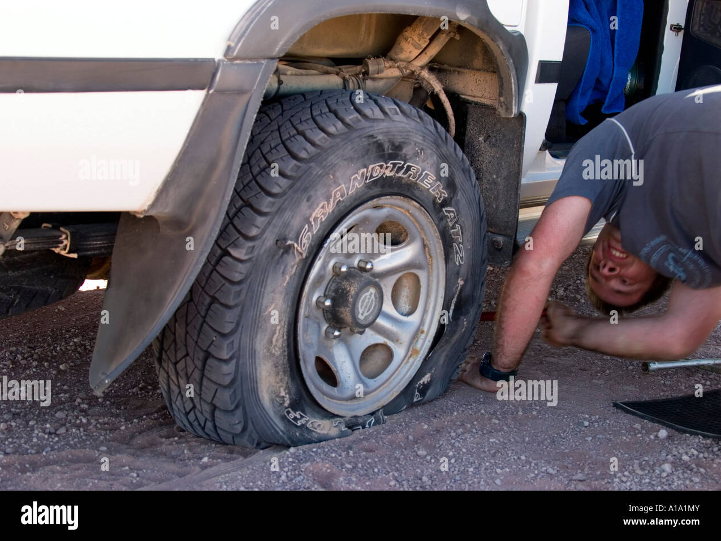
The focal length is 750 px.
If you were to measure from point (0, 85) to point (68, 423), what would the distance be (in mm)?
1335

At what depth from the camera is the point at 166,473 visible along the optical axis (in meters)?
2.12

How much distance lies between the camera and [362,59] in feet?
8.48

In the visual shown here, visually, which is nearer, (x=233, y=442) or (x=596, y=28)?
(x=233, y=442)

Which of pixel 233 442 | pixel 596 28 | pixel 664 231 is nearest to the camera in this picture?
pixel 233 442

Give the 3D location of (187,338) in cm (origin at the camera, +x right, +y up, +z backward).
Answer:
(-48, -19, -205)

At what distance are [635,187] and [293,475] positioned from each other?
5.03ft

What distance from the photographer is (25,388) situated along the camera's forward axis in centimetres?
268

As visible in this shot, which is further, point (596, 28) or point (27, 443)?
point (596, 28)

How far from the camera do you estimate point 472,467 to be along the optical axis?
2.26 meters

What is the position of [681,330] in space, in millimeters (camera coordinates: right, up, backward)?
(1133, -212, -2631)

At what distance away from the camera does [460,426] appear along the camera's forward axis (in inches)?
99.6

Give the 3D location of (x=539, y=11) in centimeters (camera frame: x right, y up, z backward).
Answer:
(64, 93, -267)

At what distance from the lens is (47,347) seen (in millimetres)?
3076

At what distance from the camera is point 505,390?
9.32ft

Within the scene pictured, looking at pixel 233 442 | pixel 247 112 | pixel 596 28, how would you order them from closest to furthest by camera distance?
pixel 247 112 → pixel 233 442 → pixel 596 28

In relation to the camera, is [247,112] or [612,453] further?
[612,453]

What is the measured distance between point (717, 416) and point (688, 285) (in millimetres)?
545

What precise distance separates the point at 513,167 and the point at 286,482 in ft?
4.85

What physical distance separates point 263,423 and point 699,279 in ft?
5.12

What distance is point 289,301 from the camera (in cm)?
210

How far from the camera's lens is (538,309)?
2.74m
